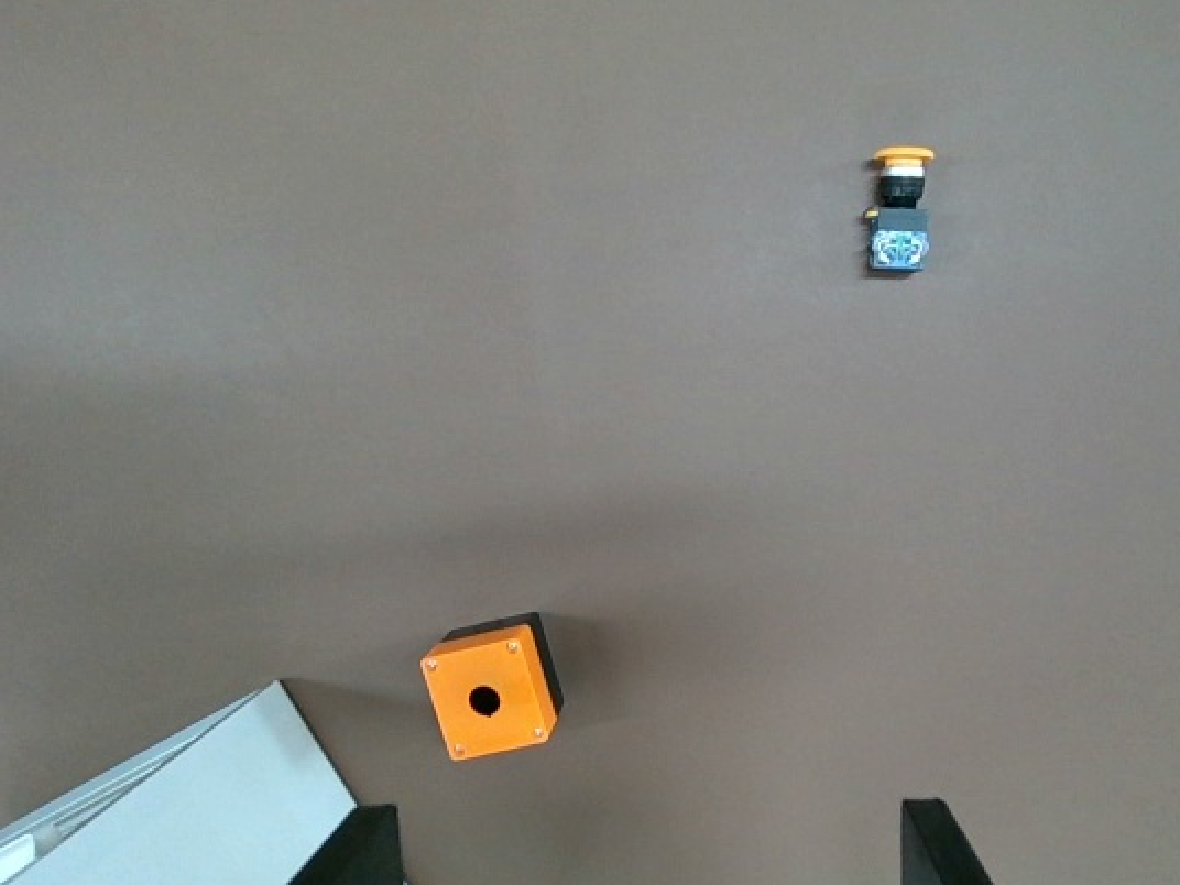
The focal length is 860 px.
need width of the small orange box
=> 8 cm or so.
